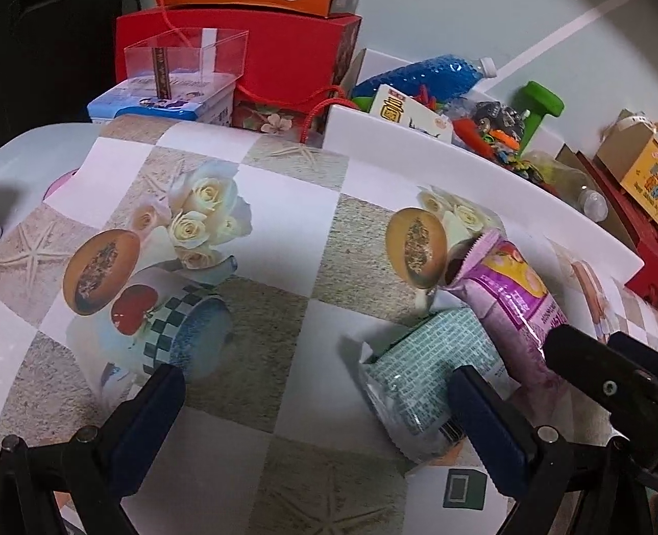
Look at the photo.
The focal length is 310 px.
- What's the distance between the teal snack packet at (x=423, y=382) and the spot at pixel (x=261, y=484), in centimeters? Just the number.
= 7.3
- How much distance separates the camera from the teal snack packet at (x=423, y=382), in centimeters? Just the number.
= 11.0
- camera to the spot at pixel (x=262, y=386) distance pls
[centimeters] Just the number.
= 12.0
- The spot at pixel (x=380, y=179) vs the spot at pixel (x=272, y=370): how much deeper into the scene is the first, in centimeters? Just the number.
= 7.0
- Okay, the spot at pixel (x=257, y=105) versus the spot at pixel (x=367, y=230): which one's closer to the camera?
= spot at pixel (x=367, y=230)
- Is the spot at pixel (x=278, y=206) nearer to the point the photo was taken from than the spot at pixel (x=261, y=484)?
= No
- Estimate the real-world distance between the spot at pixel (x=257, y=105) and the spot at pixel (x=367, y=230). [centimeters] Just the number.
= 26.4
